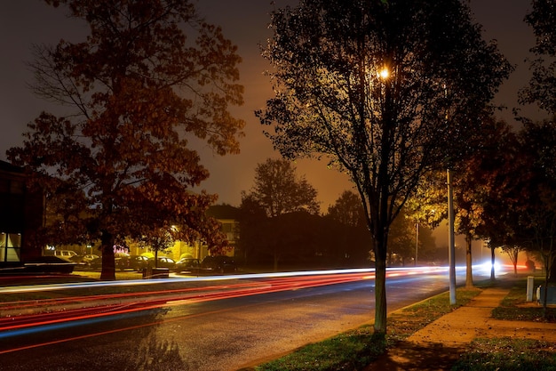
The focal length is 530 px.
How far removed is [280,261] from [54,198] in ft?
146

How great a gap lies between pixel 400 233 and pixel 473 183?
52.9 m

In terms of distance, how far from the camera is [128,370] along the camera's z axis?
347 inches

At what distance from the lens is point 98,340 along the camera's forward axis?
37.6 feet

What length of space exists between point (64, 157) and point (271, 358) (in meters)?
15.5

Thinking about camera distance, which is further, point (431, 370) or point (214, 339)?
point (214, 339)

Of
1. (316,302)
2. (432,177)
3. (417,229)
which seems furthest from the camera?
(417,229)

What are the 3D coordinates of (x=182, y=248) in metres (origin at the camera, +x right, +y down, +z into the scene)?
(-13.68, 9.04, 75.38)

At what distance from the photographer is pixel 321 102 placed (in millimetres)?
12320

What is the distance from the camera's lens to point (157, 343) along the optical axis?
11.2m

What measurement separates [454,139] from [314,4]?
4.52 metres

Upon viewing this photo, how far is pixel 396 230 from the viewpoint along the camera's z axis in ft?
258

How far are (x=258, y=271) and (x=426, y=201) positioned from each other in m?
28.9

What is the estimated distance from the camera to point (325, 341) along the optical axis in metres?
11.4

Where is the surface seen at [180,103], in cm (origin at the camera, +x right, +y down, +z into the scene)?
(-427, -358, 2308)

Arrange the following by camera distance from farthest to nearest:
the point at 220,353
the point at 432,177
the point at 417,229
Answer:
1. the point at 417,229
2. the point at 432,177
3. the point at 220,353

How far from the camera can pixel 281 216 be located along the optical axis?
60.0m

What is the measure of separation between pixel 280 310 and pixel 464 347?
27.3 ft

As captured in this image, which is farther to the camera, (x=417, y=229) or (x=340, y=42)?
(x=417, y=229)

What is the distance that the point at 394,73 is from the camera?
1199 cm

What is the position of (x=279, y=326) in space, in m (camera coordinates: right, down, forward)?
(0.04, 3.88, 14.54)

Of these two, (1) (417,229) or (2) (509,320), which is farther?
(1) (417,229)

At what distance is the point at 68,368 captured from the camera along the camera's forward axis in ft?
28.9
